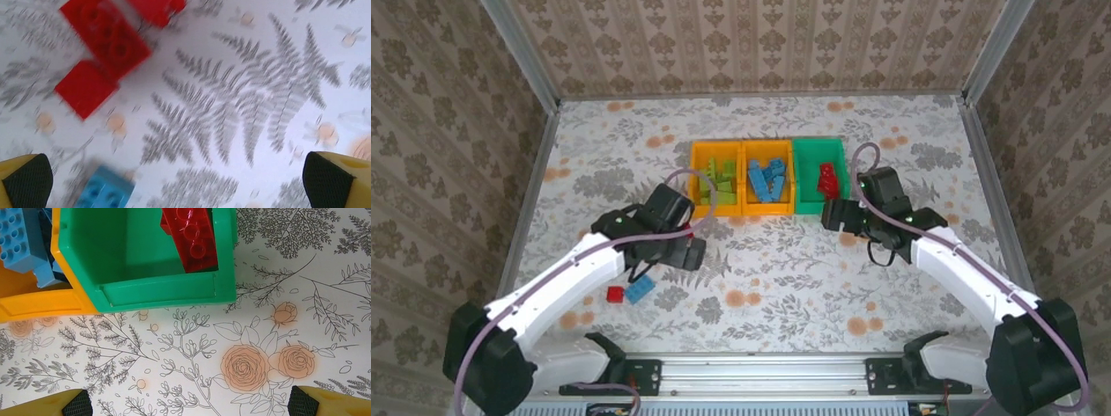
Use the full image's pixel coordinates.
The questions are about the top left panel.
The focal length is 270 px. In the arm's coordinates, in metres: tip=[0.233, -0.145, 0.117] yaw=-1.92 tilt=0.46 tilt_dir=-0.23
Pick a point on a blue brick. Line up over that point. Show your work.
Blue brick: pixel (98, 200)
Spot straight below the gripper: (183, 114)
Offset right in the image: about -0.060 m
Offset up in the image: about -0.059 m
Image right, in the arm's axes = (cos(yaw), sin(yaw)) = (cos(-1.92), sin(-1.92)) = (-0.342, -0.940)
Image up, in the arm's axes = (-sin(yaw), cos(yaw)) = (0.940, -0.342)
Move = offset right * image right + offset up * image up = -0.060 * (-0.342, -0.940) + (-0.059) * (0.940, -0.342) = (-0.035, 0.077) m
New position = tip + move = (0.233, -0.145) + (-0.035, 0.077) = (0.198, -0.068) m
Length of the move = sqrt((-0.035)^2 + 0.077^2) = 0.085 m
Lined up already (within 0.02 m)? 0.085 >= 0.02, so no
